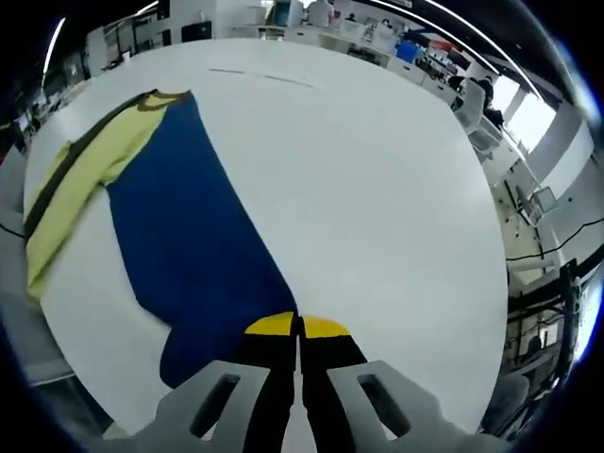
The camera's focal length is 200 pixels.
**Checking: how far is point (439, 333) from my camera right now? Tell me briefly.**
Estimated at 13.2 centimetres.

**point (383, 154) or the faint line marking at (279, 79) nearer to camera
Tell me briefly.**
Looks like point (383, 154).

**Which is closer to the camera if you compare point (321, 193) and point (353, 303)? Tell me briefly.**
Point (353, 303), I think.

